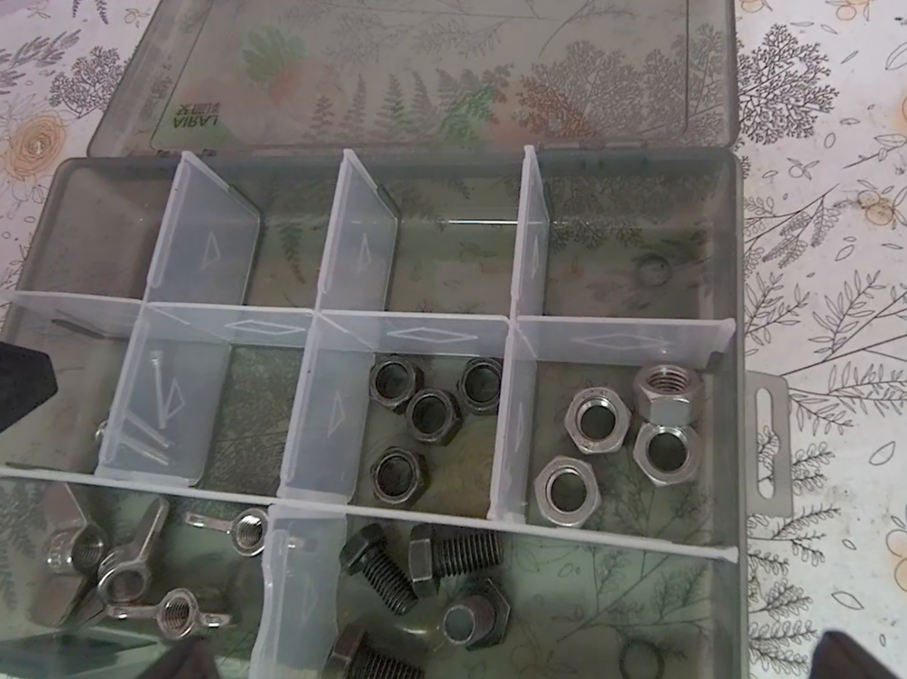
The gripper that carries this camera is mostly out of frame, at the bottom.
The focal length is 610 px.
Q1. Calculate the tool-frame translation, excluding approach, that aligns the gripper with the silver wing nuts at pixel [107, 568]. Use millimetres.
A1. 166 mm left, then 102 mm down.

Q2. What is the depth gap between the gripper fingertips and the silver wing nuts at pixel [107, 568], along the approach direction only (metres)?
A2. Approx. 0.115 m.

